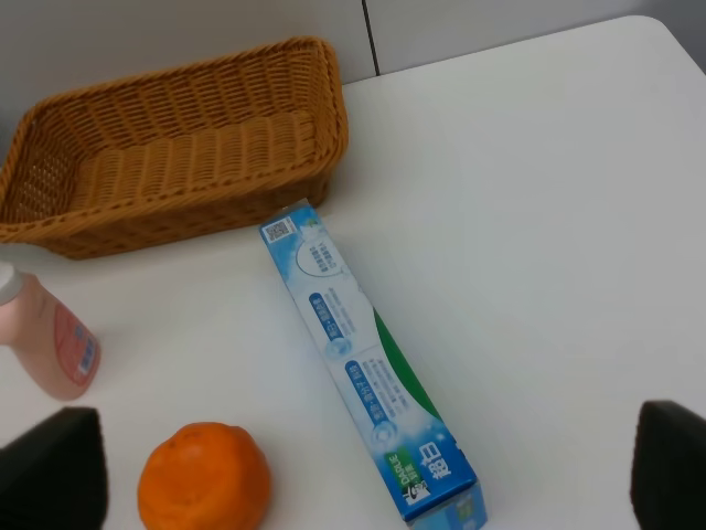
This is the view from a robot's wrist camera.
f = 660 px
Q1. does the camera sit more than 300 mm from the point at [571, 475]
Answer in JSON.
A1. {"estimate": true}

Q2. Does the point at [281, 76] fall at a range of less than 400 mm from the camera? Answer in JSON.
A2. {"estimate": false}

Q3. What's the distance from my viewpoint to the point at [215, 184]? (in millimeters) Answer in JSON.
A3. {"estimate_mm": 502}

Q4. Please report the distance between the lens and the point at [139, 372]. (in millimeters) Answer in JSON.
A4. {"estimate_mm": 489}

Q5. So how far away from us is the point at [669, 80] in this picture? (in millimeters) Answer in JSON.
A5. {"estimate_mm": 576}

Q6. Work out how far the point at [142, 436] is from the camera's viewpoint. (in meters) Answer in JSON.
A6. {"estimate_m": 0.452}

